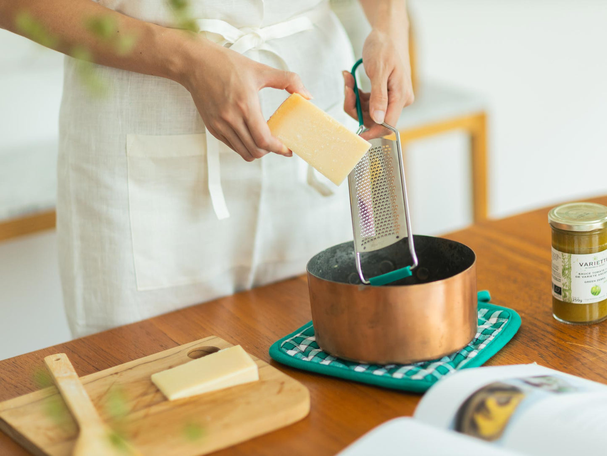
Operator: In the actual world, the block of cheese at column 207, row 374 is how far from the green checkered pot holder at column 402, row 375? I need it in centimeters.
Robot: About 18.3 cm
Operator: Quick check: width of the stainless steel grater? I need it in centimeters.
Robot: About 5.7 cm
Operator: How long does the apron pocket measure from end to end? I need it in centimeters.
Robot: About 17.9 cm
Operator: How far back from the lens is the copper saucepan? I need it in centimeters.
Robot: About 93.2 cm
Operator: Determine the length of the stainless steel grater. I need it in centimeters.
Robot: About 23.6 cm
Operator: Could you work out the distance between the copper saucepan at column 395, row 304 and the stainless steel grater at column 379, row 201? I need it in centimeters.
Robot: About 16.3 cm
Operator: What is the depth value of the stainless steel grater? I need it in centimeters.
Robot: About 106.3 cm
